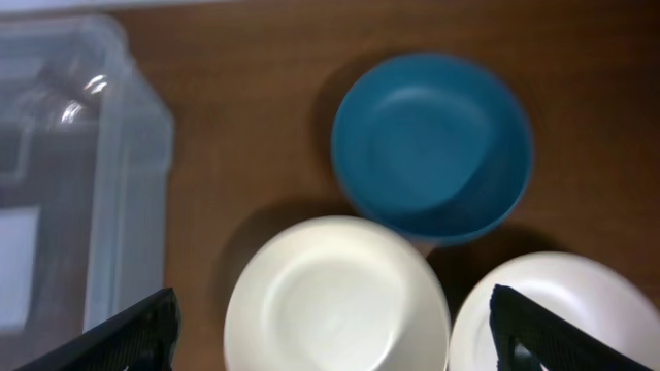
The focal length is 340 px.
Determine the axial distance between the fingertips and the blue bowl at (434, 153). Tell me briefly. Still 11.6 inches.
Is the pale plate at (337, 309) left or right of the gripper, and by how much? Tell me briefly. Should be 0.4 inches right.
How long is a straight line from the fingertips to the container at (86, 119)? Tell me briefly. Distance is 17.2 inches.
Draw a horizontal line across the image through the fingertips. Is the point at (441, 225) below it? No.
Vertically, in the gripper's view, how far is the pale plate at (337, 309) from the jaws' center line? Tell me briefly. 7.5 inches down in the tool frame.
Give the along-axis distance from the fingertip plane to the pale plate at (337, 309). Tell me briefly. The pale plate at (337, 309) is 7.4 inches ahead.
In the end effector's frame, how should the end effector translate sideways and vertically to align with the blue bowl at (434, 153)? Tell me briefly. Move 4.8 inches right and 2.2 inches down.
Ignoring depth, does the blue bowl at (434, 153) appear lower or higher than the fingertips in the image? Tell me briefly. The blue bowl at (434, 153) is higher in the image.
